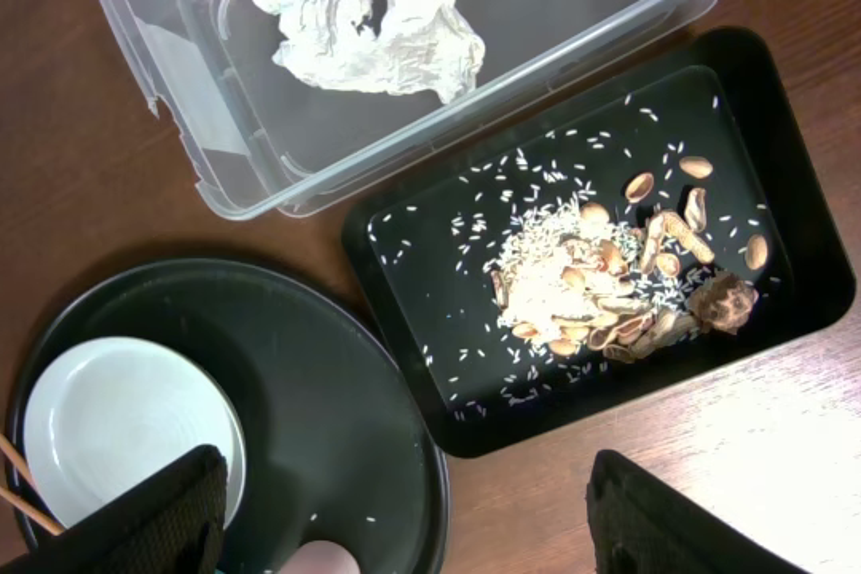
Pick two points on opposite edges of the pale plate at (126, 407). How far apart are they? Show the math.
Real span ≈ 17.7 cm
Edge pixels: (24, 433), (239, 431)
Span in the image = √((239 - 24)² + (433 - 431)²) = 215 px
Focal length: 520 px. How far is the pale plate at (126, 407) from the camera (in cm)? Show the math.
Distance from the camera = focal length · real span / span in the image = 520 · 17.7 / 215 = 42.8 cm
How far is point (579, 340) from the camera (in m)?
0.356
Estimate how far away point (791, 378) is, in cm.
34.4
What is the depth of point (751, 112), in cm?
31.5
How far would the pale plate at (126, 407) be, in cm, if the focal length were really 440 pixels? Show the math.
Distance from the camera = focal length · real span / span in the image = 440 · 17.7 / 215 = 36.2 cm
